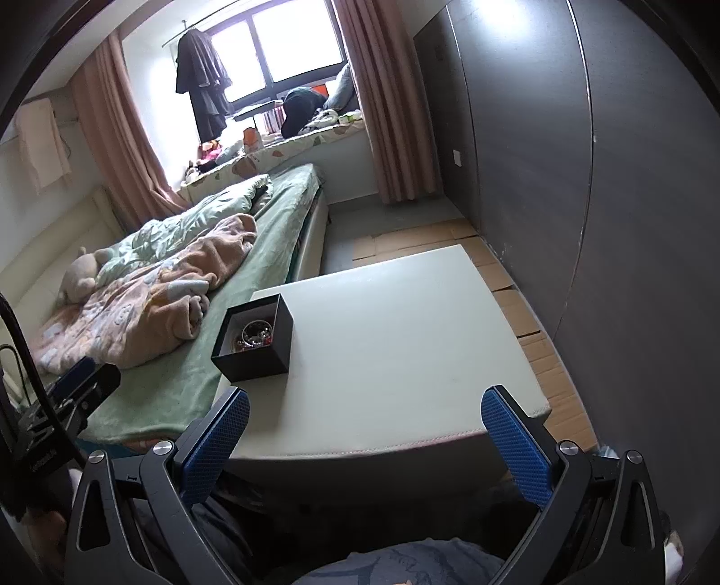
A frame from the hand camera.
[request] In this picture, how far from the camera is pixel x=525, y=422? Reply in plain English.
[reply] The depth is 0.077 metres.
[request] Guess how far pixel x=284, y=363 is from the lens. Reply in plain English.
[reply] Close to 0.374 metres.
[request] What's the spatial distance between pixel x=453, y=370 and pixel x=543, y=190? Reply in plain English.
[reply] approx 0.678 metres
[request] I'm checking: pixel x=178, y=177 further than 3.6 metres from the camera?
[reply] No.
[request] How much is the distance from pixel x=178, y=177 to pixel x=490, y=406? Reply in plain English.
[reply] Looks like 2.640 metres.
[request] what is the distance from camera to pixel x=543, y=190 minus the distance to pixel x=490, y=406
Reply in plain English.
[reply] Pixel x=543, y=190 sits 0.541 metres further back.
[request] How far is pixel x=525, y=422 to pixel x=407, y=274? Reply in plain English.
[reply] Looks like 0.420 metres.
